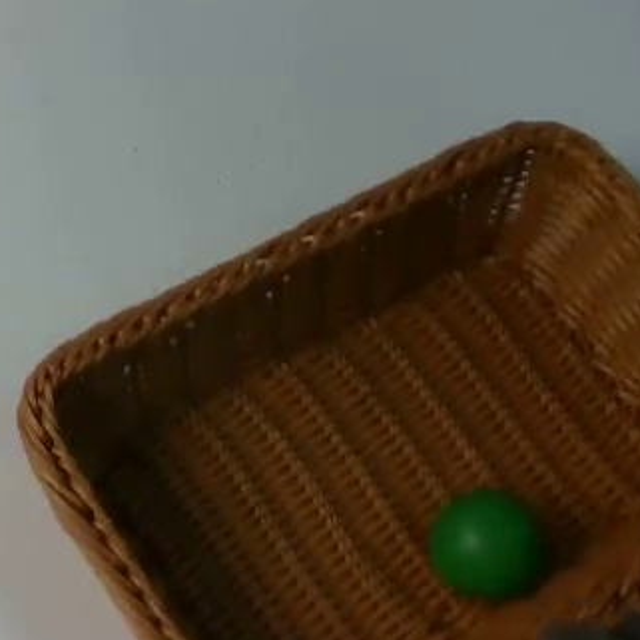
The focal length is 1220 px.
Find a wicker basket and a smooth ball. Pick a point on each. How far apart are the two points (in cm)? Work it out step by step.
Wicker basket: at (248, 445), depth ≈ 51.2 cm
Smooth ball: at (483, 539), depth ≈ 47.2 cm
Gap in the image plane ≈ 9.3 cm
Depth gap = 51.2 - 47.2 = 4.0 cm
Straight-line distance = √(gap in the image plane² + depth gap²) = √(9.3² + 4.0²) = 10.1 cm
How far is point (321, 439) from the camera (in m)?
0.517
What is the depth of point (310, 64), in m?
0.625
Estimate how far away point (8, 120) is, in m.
0.587
